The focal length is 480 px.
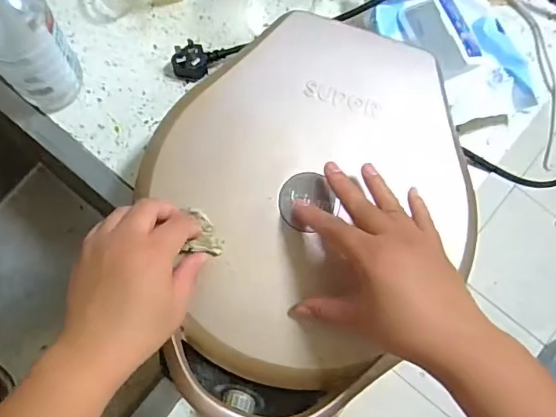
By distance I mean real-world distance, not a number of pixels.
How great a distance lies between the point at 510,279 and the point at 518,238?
0.118 m

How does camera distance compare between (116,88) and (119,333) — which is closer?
(119,333)

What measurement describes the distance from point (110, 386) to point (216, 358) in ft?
0.363

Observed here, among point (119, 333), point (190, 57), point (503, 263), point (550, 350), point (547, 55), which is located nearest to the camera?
point (119, 333)

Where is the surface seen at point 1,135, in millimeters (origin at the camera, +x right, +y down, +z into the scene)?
(-372, -96, 619)

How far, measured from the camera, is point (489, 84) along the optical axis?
53.9 centimetres

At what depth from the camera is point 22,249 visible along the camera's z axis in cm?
64.5

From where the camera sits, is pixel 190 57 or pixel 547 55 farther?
pixel 547 55

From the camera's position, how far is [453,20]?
1.741 ft

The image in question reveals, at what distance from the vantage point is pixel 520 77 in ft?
1.753

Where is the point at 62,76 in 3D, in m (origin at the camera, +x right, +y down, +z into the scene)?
(-0.213, -0.128, 0.462)

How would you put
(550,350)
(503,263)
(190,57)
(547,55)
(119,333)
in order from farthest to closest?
(503,263)
(550,350)
(547,55)
(190,57)
(119,333)

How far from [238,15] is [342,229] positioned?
1.062 feet

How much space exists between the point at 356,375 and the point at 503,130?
0.331 m

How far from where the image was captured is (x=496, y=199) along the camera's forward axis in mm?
1417

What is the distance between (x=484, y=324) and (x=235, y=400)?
21.3cm

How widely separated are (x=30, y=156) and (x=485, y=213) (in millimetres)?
1203

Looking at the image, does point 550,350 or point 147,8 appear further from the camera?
point 550,350

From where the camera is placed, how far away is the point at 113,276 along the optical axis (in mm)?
291

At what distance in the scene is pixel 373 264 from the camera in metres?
0.321

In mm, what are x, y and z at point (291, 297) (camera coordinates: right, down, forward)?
(8, 72, 381)

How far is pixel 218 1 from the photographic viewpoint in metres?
0.558

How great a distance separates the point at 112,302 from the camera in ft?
0.938
